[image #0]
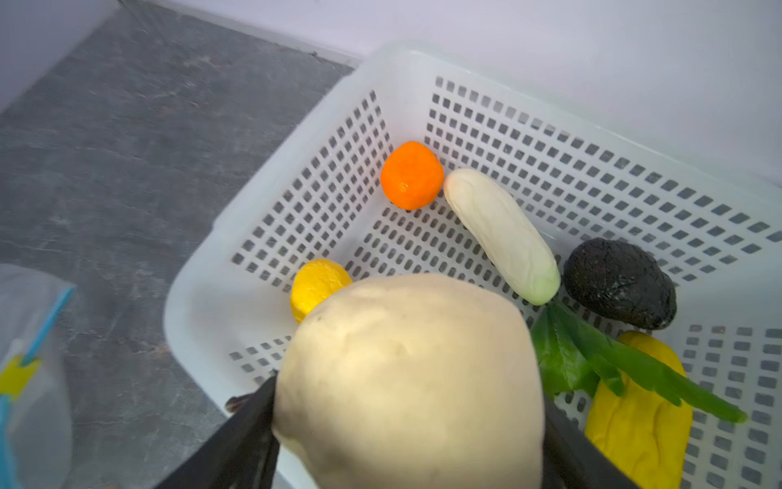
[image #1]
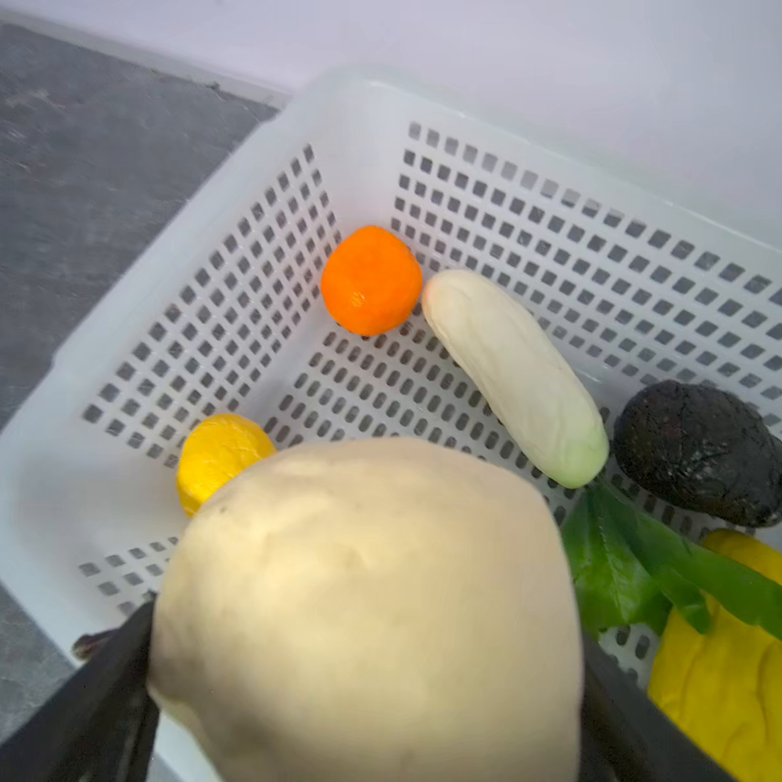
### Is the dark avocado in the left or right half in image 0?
right

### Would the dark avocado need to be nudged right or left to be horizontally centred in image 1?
left

